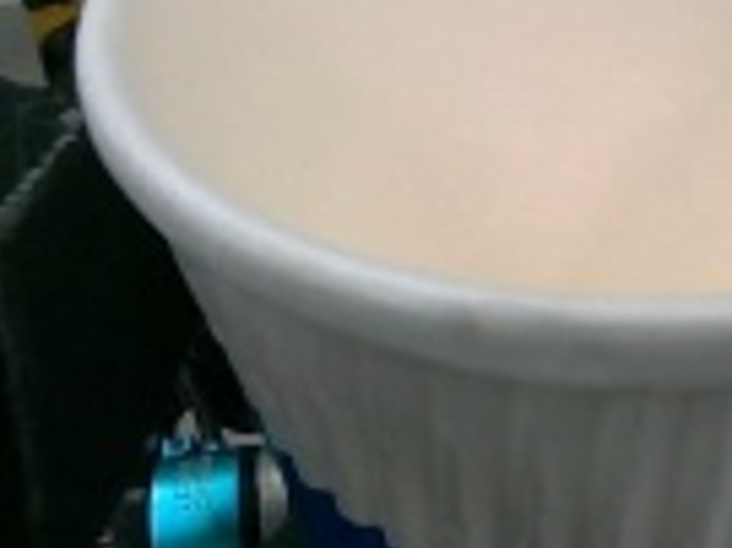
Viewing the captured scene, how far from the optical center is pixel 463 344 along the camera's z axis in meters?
0.05

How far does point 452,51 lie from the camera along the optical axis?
9.3 cm

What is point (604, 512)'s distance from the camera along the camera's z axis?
0.06 m

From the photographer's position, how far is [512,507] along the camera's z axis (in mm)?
62

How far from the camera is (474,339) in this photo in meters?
0.05

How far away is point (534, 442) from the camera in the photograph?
57 mm

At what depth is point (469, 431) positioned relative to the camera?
0.192 feet

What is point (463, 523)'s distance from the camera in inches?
2.59

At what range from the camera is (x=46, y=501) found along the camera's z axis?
0.279ft
